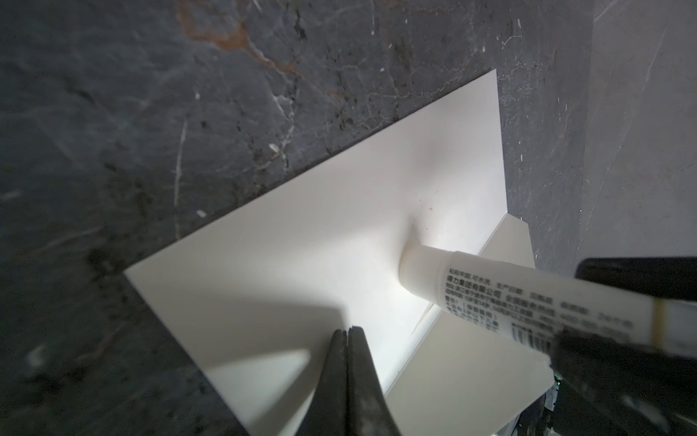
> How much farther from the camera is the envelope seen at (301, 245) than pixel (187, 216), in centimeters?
2.1
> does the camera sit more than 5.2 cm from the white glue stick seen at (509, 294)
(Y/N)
Y
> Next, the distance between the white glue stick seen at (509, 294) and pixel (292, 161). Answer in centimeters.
8.5
